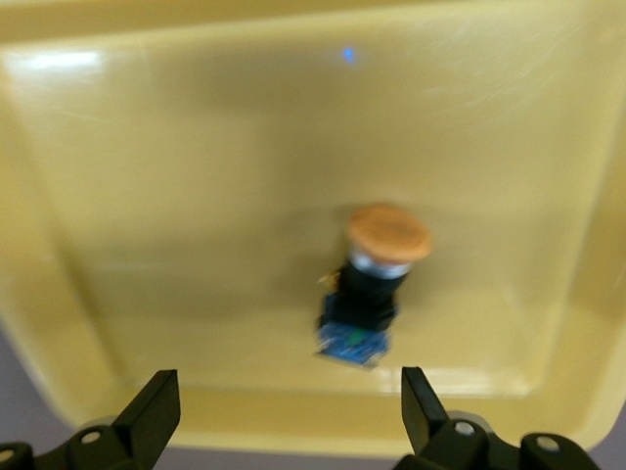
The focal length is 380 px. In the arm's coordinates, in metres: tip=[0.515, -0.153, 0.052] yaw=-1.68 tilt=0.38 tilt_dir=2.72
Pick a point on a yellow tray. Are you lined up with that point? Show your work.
Yellow tray: pixel (194, 146)
Spot straight below the gripper: (306, 297)
Offset right in the image ≈ -0.051 m
Offset up in the image ≈ 0.084 m
Image right, in the arm's axes = (cos(yaw), sin(yaw)) = (cos(-1.68), sin(-1.68)) = (-0.109, -0.994)
Image up, in the arm's axes = (-sin(yaw), cos(yaw)) = (0.994, -0.109)
Move = offset right × image right + offset up × image up = -0.051 × (-0.109, -0.994) + 0.084 × (0.994, -0.109) = (0.089, 0.042) m
Goal = tip + move = (0.515, -0.153) + (0.089, 0.042) = (0.604, -0.111) m
Distance to move = √(0.089² + 0.042²) = 0.098 m
Lined up (within 0.02 m)? 0.098 ≥ 0.02, so no
